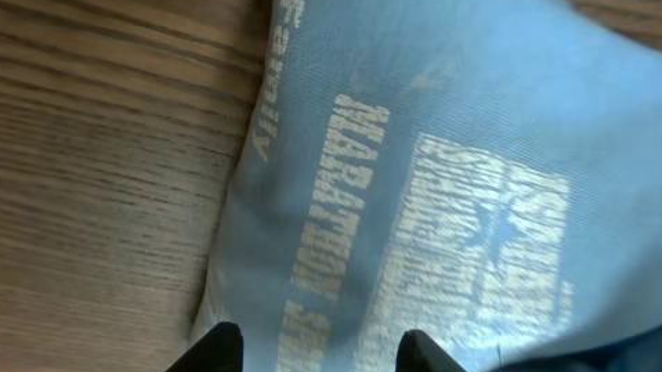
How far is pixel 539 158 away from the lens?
0.396ft

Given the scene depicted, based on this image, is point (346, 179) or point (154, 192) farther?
point (154, 192)

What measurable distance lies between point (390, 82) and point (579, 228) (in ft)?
0.23

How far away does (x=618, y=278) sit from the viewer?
14.0cm

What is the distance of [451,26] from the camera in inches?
4.30

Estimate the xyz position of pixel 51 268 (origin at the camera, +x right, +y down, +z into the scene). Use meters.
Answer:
(-0.105, 0.031, 0.166)

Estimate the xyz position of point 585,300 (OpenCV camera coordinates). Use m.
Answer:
(0.077, 0.035, 0.136)

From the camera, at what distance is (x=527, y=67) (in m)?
0.12

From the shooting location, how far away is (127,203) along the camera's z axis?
0.515 ft

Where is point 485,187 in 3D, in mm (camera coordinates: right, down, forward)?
(39, 0, 113)

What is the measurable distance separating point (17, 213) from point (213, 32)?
0.10 meters

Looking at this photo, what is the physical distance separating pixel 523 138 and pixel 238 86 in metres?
0.09

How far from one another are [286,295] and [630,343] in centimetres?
12.3

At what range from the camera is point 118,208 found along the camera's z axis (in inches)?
6.20

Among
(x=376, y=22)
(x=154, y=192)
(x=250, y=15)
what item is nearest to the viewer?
(x=376, y=22)

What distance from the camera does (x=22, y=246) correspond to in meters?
0.16

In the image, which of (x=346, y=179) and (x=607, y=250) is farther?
(x=607, y=250)

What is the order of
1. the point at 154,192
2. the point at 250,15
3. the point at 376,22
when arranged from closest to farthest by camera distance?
the point at 376,22 → the point at 250,15 → the point at 154,192

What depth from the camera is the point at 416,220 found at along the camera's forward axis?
4.32 inches

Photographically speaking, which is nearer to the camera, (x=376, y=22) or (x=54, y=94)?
(x=376, y=22)

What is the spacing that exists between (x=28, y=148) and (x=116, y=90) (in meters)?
0.04

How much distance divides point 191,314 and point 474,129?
0.14 m

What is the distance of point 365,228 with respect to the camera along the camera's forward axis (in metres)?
0.11
